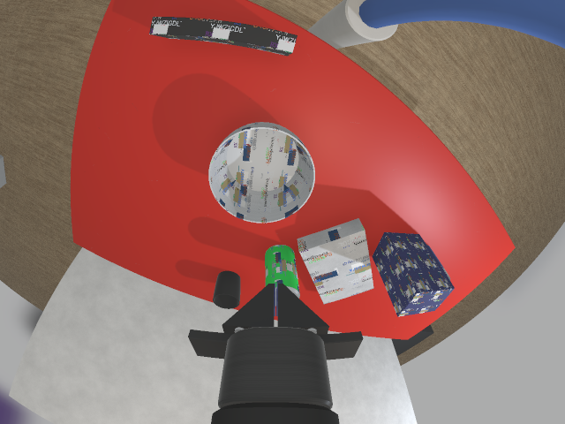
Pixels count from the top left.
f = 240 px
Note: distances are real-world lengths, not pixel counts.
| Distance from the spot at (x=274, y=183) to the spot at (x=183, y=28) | 29 cm |
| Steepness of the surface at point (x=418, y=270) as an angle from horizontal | 90° |
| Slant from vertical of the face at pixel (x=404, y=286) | 0° |
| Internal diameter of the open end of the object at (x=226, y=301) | 6 cm |
